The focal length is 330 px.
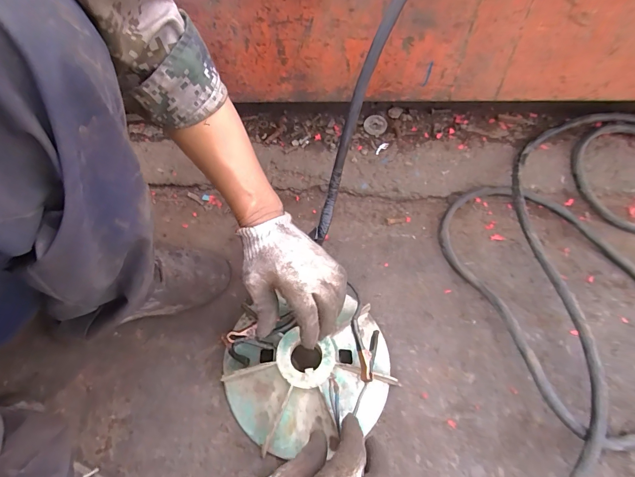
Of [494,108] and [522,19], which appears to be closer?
[522,19]

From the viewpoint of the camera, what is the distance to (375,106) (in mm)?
653

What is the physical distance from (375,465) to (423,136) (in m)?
0.527

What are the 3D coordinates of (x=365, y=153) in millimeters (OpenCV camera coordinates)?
(86, -158, 615)

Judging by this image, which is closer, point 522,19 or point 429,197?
point 522,19

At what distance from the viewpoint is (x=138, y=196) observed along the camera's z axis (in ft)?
0.929

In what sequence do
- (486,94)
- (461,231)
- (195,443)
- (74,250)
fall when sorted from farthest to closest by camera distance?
(461,231), (486,94), (195,443), (74,250)

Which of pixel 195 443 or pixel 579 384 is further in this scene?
pixel 579 384

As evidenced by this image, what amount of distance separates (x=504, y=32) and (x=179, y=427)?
0.660 meters

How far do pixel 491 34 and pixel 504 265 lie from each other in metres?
0.343

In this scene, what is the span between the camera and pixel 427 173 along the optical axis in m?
0.605

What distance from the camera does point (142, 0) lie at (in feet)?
0.874

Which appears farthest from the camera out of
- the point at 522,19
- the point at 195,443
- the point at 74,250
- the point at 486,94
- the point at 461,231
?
the point at 461,231

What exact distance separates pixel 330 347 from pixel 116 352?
12.62 inches

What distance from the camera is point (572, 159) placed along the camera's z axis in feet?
1.987

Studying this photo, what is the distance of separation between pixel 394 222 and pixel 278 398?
1.117 feet

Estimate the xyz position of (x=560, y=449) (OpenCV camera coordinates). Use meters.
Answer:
(0.308, 0.267, 0.459)

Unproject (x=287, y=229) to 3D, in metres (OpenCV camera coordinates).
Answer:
(-0.038, -0.012, 0.410)

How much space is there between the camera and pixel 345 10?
39.8cm

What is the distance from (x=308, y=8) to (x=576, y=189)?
1.779 ft

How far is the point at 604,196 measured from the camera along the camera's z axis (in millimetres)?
607

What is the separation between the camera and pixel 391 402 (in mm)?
477

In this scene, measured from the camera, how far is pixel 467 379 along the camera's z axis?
49.6 centimetres
